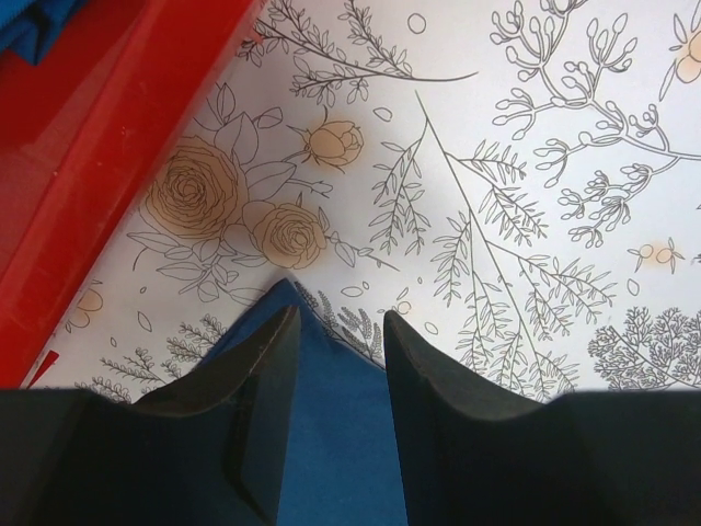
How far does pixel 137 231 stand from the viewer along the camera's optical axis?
165 mm

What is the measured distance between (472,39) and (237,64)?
0.08 m

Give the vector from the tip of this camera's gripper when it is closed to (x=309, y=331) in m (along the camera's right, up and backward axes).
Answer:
(-0.012, -0.010, -0.035)

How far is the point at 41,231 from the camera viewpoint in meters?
0.08

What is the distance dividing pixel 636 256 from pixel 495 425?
177mm

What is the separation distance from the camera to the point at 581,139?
0.16m

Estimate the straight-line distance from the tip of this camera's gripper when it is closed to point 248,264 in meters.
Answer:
0.05

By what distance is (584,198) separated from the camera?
0.553 feet

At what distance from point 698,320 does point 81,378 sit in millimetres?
279

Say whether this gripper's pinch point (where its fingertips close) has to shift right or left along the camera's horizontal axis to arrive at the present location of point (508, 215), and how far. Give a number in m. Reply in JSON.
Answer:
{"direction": "right", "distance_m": 0.067}

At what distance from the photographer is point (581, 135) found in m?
0.16

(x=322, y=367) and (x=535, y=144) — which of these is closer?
(x=535, y=144)

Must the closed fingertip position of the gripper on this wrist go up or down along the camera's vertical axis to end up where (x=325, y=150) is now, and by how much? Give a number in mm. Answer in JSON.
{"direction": "up", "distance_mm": 60}

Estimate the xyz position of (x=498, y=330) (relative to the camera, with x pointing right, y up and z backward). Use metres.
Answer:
(0.070, -0.028, -0.190)

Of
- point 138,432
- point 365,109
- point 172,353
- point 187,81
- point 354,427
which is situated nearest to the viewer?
point 138,432

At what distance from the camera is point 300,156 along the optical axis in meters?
0.16

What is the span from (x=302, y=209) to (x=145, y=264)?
6.7 centimetres

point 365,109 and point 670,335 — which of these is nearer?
point 365,109

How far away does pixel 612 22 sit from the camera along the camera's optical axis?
145 mm

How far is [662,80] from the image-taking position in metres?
0.15

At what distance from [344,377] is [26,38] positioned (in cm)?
16.5

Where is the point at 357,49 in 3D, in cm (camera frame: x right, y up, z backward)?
(0.5, 7.3, -14.4)

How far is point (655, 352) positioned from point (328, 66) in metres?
0.19

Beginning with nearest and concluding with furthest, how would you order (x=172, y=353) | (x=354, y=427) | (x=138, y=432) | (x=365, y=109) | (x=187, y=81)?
(x=138, y=432), (x=187, y=81), (x=365, y=109), (x=172, y=353), (x=354, y=427)

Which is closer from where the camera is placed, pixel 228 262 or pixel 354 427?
pixel 228 262

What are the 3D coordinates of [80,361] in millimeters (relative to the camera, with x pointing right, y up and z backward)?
(-114, -41, -185)

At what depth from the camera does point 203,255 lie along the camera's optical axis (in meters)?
0.17
